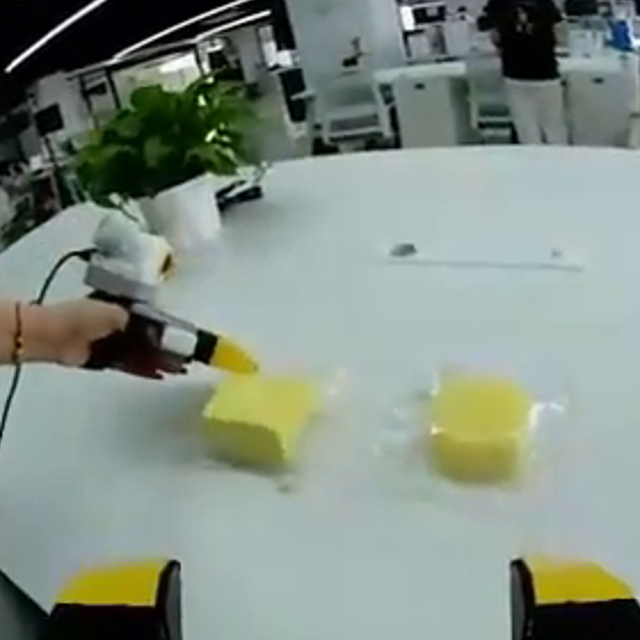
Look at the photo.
1. Of the potted plant and the yellow silicone block at pixel 481,412, which is a longer way from the camera?
the potted plant
2. The yellow silicone block at pixel 481,412 — how wide is it in reality?
7.3cm
